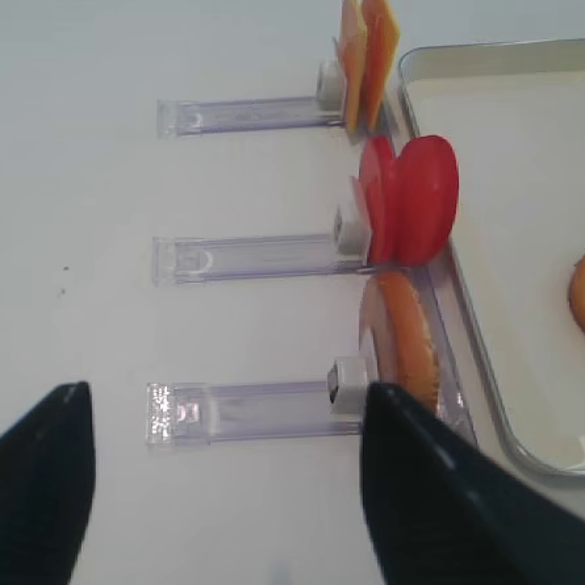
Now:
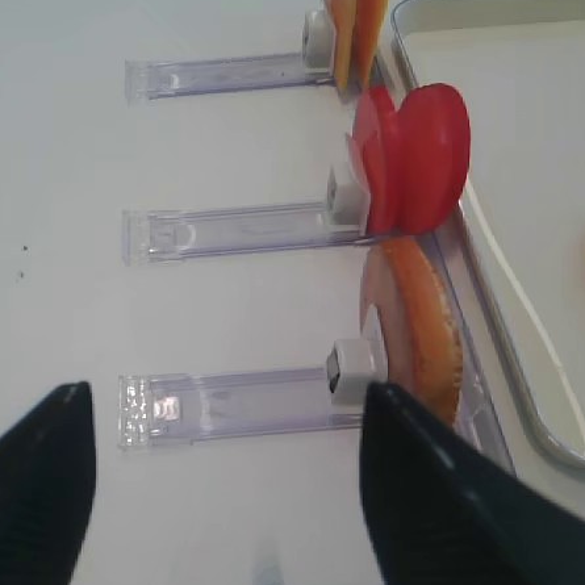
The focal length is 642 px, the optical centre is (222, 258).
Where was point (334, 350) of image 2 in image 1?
[335, 366]
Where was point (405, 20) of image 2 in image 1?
[410, 68]
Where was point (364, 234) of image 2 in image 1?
[366, 264]
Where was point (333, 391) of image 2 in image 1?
[333, 401]
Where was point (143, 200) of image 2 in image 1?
[170, 227]
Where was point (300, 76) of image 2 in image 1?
[313, 118]
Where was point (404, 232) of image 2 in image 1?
[400, 263]
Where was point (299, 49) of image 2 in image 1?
[313, 93]
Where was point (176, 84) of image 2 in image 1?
[201, 122]
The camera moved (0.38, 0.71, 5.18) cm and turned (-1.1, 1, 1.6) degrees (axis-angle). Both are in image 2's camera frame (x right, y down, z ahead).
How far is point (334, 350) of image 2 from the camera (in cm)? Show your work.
Match in image 1: (335, 366)
Lens distortion: small
Corrected for the turn = (335, 366) rotated by (1.1, -1, -1.6) degrees = (326, 350)
Disparity in x = 326 - 334 = -8 px, too small to triangulate
Depth ~ 30.7 cm
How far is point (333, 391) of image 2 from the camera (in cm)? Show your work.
Match in image 1: (333, 401)
Lens distortion: small
Corrected for the turn = (333, 401) rotated by (1.1, -1, -1.6) degrees = (325, 385)
Disparity in x = 325 - 333 = -8 px, too small to triangulate
Depth ~ 30.9 cm
